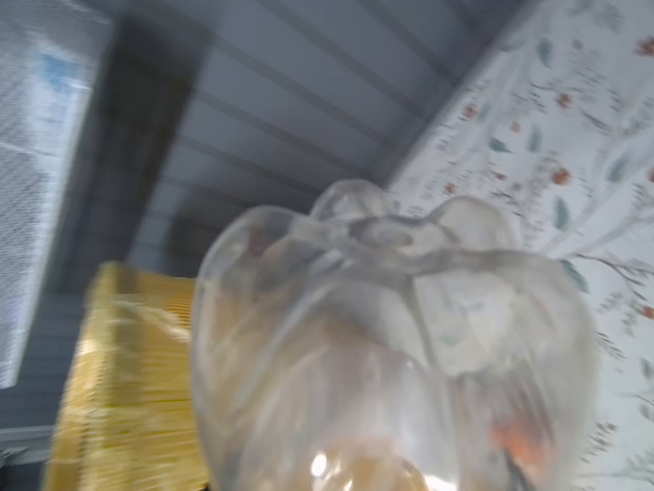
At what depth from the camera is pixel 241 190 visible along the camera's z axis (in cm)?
49.3

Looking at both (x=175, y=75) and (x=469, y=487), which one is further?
(x=175, y=75)

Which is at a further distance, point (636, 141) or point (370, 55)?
point (370, 55)

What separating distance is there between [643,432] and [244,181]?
0.473m

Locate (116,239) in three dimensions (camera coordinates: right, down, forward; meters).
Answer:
(-0.273, -0.007, 0.498)

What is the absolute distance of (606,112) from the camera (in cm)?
28.1

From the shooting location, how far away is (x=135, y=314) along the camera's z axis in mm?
262

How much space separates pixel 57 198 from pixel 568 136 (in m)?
0.437

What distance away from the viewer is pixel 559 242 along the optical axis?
0.294m

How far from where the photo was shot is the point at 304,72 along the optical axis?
40.0 centimetres

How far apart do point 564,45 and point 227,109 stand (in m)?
0.365

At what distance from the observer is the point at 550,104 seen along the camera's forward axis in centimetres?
32.5

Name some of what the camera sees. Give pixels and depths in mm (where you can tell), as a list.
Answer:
- bin (123,399): 232 mm
- clear bottle (391,362)

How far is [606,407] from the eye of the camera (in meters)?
0.243

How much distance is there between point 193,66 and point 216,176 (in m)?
0.129

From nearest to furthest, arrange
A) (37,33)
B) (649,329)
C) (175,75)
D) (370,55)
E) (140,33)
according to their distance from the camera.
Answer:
(649,329)
(37,33)
(140,33)
(175,75)
(370,55)

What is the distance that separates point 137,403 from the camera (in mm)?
234

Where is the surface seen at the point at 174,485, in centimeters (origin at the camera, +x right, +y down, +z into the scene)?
(-9.9, 14.9, 24.5)
